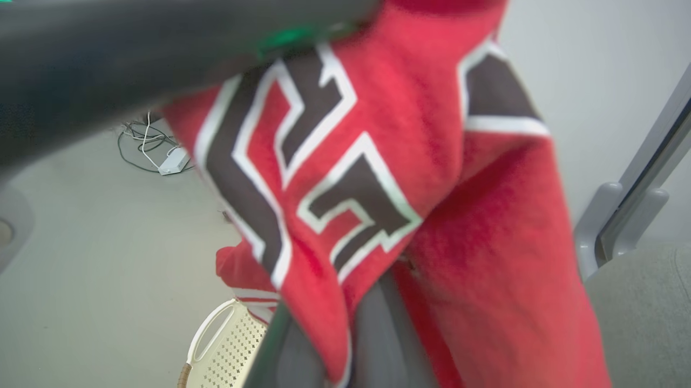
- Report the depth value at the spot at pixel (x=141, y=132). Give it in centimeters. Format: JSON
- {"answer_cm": 148.5}
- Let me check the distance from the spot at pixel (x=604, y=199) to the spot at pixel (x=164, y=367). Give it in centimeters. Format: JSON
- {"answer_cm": 98.1}
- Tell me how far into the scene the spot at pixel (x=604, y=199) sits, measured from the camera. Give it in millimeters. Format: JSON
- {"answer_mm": 528}
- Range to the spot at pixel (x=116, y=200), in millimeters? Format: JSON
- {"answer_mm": 1012}
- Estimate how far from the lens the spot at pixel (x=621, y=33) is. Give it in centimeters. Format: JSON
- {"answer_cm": 37.6}
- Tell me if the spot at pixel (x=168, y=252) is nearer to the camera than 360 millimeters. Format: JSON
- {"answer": false}
